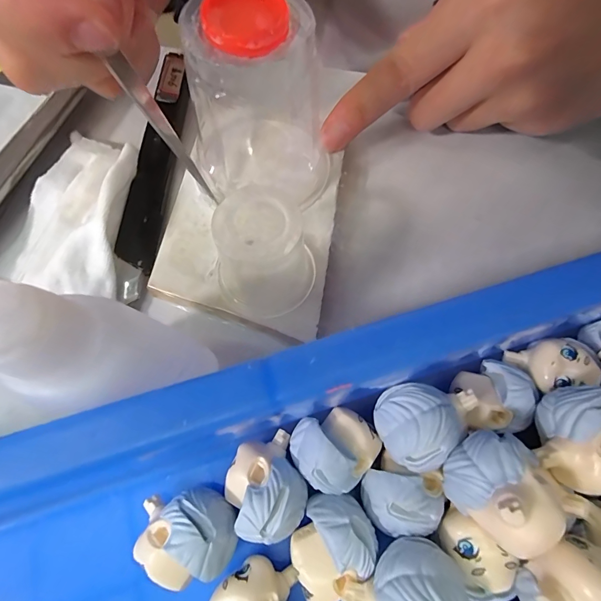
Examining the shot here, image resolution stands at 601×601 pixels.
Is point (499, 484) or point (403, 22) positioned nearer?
point (499, 484)

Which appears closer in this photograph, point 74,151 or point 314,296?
point 314,296

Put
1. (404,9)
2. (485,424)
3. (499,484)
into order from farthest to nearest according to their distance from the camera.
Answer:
(404,9) > (485,424) > (499,484)

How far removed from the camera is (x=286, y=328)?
0.432 ft

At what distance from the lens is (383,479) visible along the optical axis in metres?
0.10

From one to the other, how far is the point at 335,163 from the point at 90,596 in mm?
180

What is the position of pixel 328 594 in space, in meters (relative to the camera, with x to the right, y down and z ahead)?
(0.008, 0.079, 0.095)

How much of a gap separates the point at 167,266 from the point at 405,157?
12.4cm

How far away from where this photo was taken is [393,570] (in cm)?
8.7

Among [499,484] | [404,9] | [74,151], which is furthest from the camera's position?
[404,9]

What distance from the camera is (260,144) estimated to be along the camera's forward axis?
0.16 m

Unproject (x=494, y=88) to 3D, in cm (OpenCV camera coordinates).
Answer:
(7.5, -8.1, 13.5)

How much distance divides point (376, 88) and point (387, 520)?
0.16 meters

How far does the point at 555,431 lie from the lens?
0.311ft

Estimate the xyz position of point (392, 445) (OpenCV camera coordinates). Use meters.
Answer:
(0.026, 0.041, 0.100)

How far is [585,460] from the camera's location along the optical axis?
0.288 feet

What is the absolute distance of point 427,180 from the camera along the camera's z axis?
0.17 m

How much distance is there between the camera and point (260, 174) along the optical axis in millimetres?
157

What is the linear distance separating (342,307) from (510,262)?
76 millimetres

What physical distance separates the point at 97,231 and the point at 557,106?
0.594ft

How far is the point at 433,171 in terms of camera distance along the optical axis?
0.17 metres

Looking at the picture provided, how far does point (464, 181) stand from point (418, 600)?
165 mm

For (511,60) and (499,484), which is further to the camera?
(511,60)
